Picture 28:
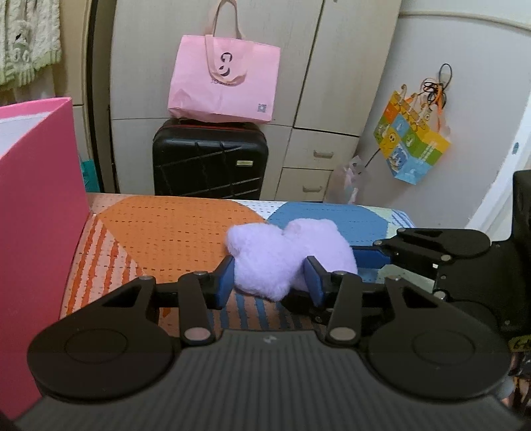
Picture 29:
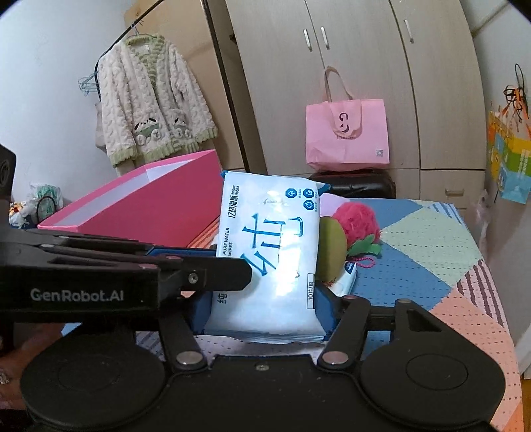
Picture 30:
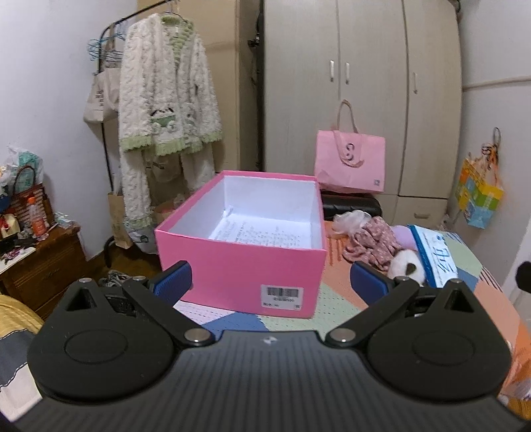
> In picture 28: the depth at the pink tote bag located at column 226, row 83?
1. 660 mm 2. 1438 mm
1
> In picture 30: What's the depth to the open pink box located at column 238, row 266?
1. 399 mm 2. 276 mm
2
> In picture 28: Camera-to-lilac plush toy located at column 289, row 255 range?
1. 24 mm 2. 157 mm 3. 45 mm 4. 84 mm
2
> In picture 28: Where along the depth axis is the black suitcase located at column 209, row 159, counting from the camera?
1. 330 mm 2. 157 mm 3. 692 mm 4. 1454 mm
3
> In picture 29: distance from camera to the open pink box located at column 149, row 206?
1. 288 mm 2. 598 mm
1
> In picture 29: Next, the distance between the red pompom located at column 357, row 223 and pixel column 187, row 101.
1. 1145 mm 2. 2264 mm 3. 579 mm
1
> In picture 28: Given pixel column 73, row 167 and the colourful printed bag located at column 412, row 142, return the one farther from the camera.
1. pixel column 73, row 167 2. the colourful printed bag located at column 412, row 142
2
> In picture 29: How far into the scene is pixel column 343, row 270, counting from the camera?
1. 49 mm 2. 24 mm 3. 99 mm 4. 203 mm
4
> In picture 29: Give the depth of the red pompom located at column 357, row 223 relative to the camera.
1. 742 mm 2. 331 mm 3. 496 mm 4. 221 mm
4
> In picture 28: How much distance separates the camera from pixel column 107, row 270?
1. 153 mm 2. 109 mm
1
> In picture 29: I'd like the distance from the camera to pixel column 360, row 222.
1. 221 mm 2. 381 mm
1
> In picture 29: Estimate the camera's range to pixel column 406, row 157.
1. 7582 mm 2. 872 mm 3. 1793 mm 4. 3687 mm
2
